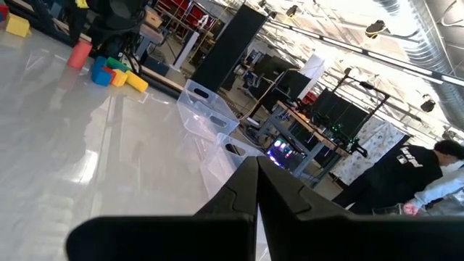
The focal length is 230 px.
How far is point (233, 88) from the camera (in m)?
5.121
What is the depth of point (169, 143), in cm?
49.1
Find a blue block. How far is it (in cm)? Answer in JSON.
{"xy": [100, 76], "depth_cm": 51.5}
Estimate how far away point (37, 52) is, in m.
0.475
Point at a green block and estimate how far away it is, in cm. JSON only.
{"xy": [113, 64], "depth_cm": 56.5}
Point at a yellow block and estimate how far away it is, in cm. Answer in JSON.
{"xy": [134, 80], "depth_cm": 61.3}
